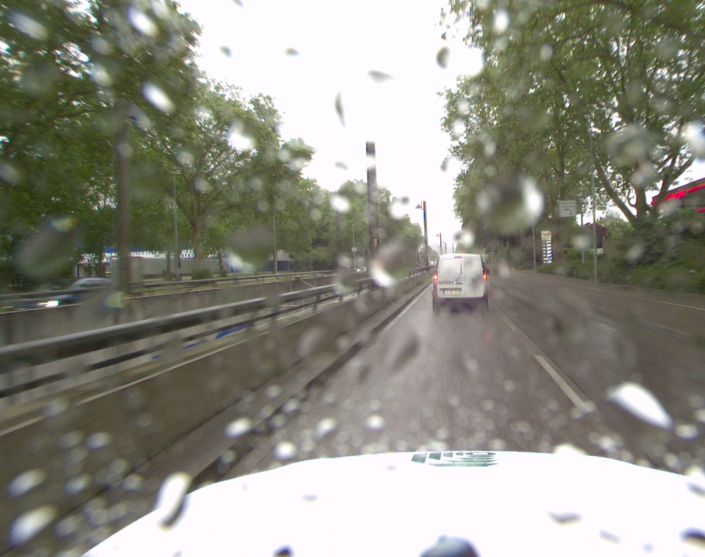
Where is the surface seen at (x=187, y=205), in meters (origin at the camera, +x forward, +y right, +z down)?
(61.03, -17.44, -8.06)

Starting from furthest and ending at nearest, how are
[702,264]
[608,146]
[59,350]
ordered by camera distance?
[608,146], [702,264], [59,350]

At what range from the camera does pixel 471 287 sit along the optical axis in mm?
14754

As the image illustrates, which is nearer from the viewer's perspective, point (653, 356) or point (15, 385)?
point (653, 356)

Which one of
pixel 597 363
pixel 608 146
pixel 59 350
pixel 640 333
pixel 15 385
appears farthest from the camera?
pixel 608 146

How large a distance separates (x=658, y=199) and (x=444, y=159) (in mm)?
22077

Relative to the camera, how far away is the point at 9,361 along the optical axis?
1334 centimetres

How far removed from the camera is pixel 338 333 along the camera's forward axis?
9.98m

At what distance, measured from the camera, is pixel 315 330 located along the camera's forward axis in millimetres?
8634

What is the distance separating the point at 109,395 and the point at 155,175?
31.7m

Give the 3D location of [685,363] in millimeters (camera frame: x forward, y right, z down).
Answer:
(6830, 4868, 1245)

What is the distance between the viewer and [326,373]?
7.04 meters

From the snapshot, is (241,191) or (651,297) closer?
(651,297)

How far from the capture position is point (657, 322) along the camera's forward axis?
33.3ft

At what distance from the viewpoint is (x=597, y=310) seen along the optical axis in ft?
46.4

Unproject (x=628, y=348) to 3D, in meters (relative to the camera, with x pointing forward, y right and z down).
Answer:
(8.28, 4.79, 1.21)

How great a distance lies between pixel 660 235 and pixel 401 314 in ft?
50.3

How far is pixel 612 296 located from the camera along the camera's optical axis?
17047 millimetres

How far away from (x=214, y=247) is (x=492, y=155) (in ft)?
159

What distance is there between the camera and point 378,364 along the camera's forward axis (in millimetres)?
7851

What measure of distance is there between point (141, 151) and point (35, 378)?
47747 millimetres

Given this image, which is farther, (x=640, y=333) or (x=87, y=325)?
(x=87, y=325)

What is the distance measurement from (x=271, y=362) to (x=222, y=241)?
71069 millimetres
